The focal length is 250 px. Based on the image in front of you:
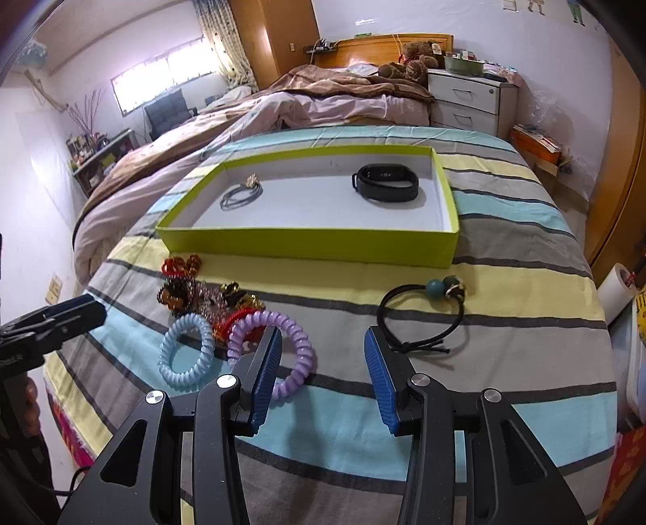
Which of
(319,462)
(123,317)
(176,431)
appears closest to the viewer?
(176,431)

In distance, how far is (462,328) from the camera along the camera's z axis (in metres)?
0.13

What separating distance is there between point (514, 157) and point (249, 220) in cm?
38.9

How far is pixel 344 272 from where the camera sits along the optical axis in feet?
0.59

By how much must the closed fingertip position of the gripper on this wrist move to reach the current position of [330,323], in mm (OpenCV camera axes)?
(5, -4, 25)

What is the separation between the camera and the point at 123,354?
15.8 cm

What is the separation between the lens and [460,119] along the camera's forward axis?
91.9 cm

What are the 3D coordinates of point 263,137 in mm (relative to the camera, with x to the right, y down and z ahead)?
(-119, -274, 447)

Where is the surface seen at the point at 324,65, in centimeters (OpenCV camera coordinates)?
(3.2, -194.3, 175.8)

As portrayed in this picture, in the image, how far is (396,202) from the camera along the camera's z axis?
0.22m

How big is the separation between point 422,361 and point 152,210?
418mm

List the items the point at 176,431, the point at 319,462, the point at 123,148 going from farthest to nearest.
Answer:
the point at 123,148 > the point at 319,462 > the point at 176,431

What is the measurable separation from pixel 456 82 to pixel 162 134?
252.9cm

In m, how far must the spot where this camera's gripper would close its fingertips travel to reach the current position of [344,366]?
0.02

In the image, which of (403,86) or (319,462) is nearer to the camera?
(319,462)

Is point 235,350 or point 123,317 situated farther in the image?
point 123,317

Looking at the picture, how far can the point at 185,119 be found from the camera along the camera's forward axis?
1.91 metres

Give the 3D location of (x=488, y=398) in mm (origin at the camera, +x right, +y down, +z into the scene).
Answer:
(56, 43, 61)

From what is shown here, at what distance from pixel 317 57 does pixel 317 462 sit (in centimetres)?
269.0

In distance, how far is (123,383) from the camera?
0.14m

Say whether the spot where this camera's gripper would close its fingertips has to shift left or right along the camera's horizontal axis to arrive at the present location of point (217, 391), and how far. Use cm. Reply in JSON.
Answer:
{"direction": "left", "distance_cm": 3.5}

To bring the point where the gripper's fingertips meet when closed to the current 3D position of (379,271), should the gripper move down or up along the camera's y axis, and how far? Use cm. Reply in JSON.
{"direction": "up", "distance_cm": 3.6}

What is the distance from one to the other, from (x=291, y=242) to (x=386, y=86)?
120.3 cm

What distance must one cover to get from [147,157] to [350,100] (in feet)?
3.04

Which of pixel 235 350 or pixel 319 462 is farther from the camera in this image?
pixel 235 350

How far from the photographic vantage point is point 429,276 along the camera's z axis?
0.533ft

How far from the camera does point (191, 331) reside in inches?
6.54
